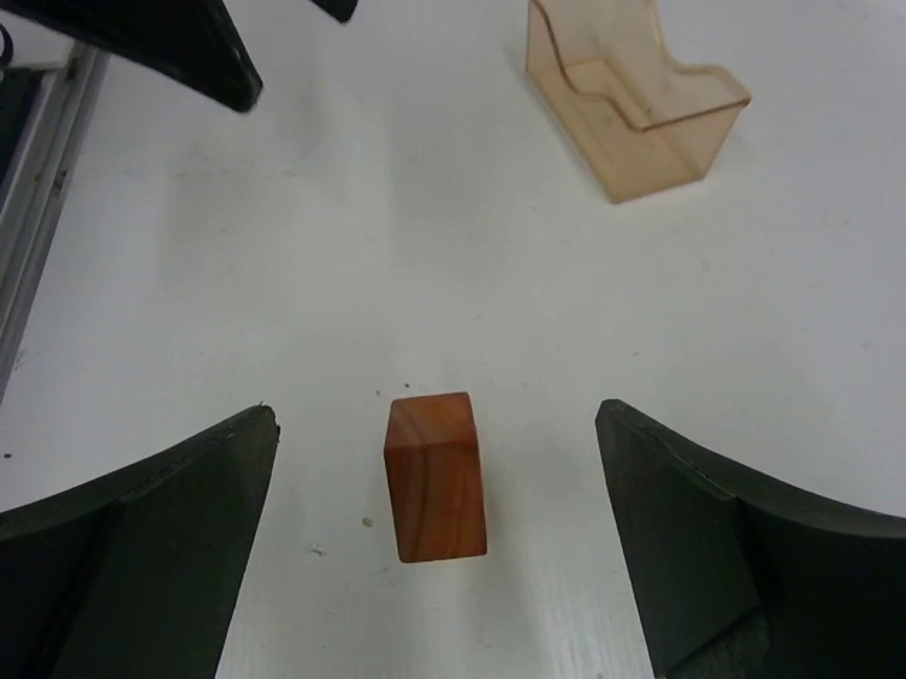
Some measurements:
Suppose a depth sensor's output is colored so far things are bright and near things are dark. Which of the tan cuboid or the reddish-brown wood block seen at (432, 460) shows up brighter?
Answer: the tan cuboid
With y measured upward from the image's bottom edge, is the y of the tan cuboid greater than the y of the reddish-brown wood block seen at (432, 460)?
Answer: yes
Would the tan cuboid have a bigger row number than the reddish-brown wood block seen at (432, 460) in an image array where row 0 is the top?
Answer: no
Were the wrist camera rolled upside down about its lens axis, would the reddish-brown wood block seen at (432, 460) show up to the left or right of the tan cuboid?
Answer: right
For someone opposite the camera, to bring the reddish-brown wood block seen at (432, 460) closer to the tan cuboid, should I say move it to your right or left?
Answer: left
In a depth map coloured red for near and blue for far, would the tan cuboid be redder than the reddish-brown wood block seen at (432, 460)?
Answer: no
